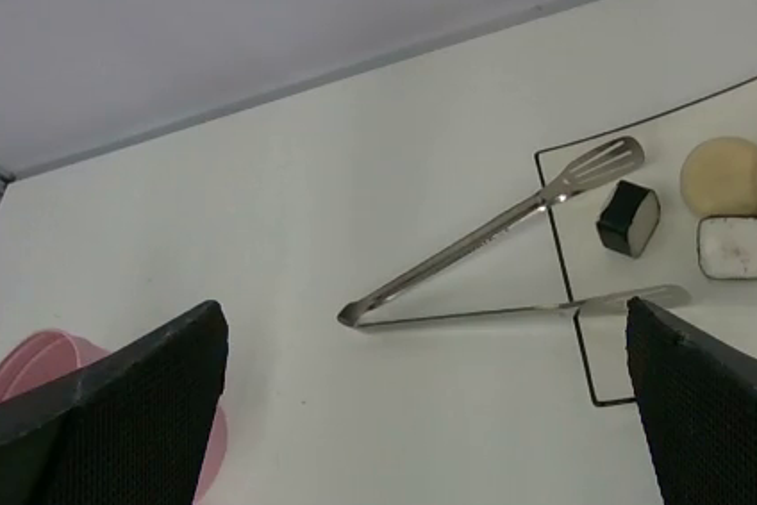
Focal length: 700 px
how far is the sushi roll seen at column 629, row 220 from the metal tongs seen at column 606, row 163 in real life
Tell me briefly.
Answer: Approximately 9.1 centimeters.
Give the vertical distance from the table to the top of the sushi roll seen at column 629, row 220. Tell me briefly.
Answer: Its top is 5.2 centimeters up.
